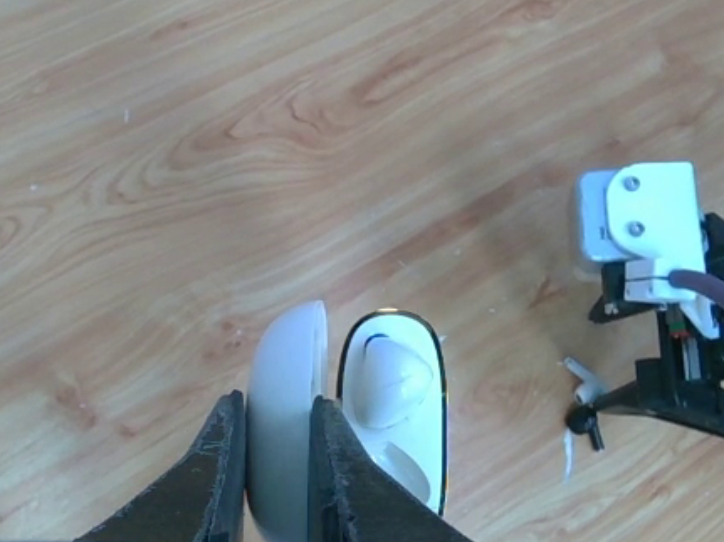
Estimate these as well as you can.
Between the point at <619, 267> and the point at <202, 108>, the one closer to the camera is the point at <619, 267>.
